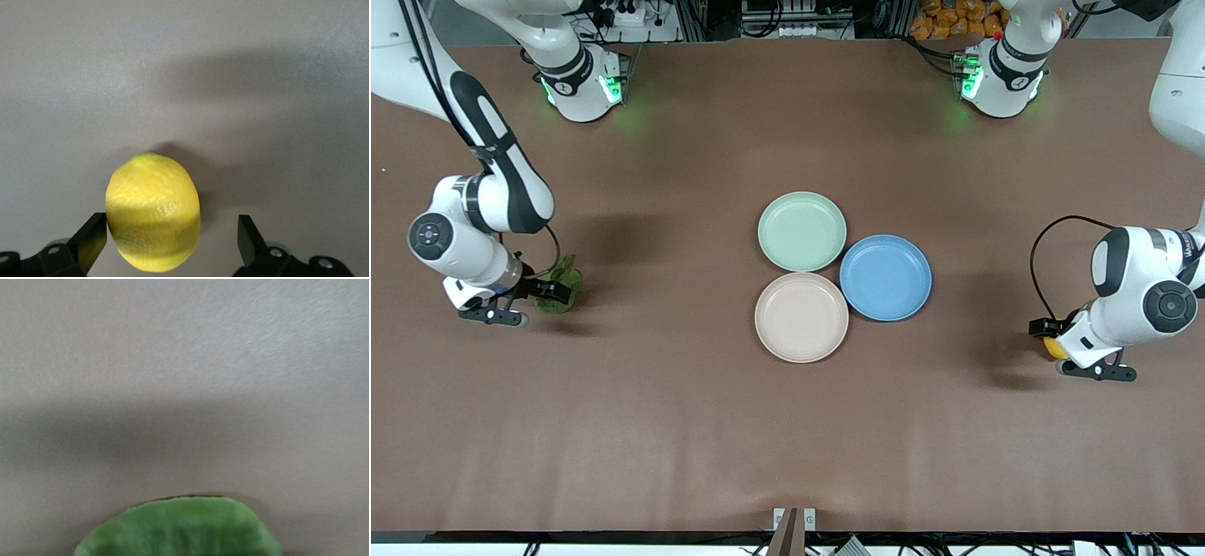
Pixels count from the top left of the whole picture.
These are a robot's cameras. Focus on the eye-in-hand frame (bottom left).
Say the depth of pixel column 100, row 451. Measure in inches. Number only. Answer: 6.4
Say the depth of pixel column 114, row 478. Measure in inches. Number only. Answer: 6.4
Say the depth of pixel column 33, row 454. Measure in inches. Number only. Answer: 6.4
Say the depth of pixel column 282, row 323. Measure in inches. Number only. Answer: 6.0
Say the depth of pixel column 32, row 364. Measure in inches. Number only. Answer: 6.2
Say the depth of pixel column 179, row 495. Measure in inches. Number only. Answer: 6.4
